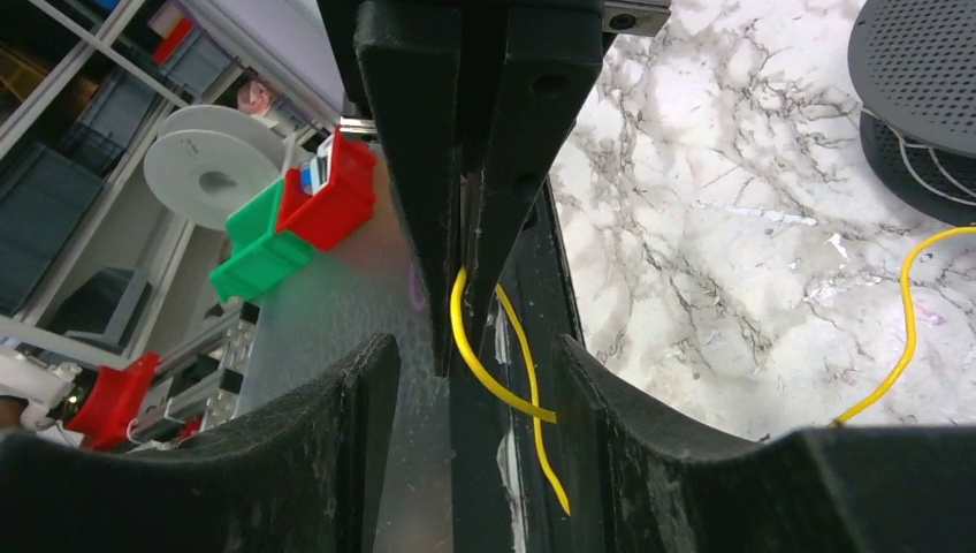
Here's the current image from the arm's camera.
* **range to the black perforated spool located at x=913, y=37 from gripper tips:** 29.8 cm
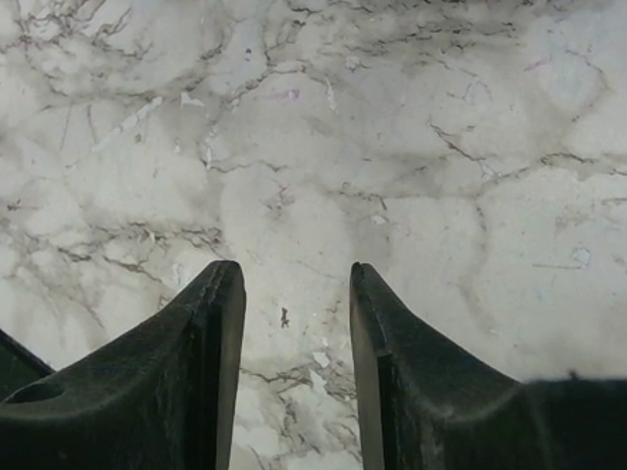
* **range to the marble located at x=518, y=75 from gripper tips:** 14.6 cm
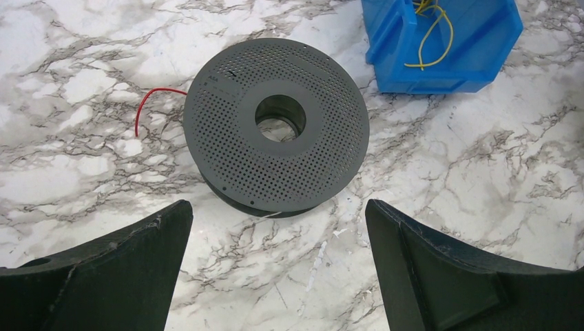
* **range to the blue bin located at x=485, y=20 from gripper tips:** 41.4 cm
